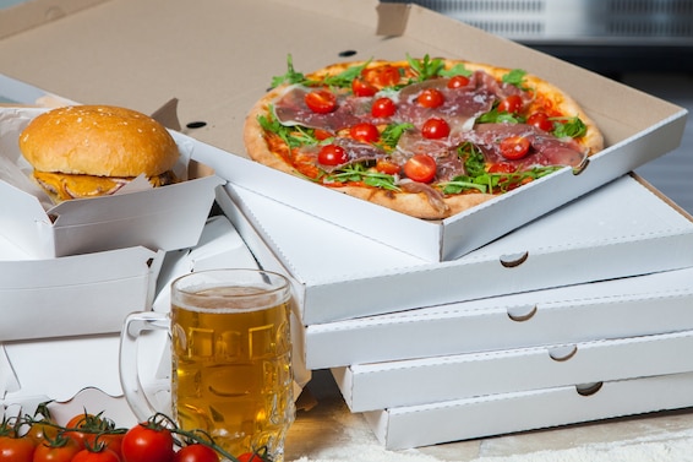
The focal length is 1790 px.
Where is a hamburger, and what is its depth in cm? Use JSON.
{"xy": [97, 151], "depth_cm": 140.0}
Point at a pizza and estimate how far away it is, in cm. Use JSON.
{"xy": [418, 131], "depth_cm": 166.1}
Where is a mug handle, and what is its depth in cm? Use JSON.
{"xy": [132, 359], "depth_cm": 126.7}
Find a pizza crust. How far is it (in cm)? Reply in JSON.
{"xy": [400, 196], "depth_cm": 147.8}
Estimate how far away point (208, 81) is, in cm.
179.3
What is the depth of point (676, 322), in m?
1.369
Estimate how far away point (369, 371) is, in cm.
130.7
